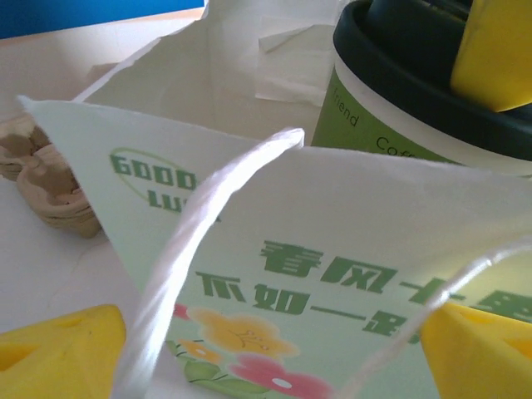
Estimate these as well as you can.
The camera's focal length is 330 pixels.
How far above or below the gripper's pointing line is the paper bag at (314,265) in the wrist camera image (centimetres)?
1.1 up
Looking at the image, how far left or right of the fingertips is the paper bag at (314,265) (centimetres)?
1.3 right
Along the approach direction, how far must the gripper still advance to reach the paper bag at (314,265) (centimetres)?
1.1
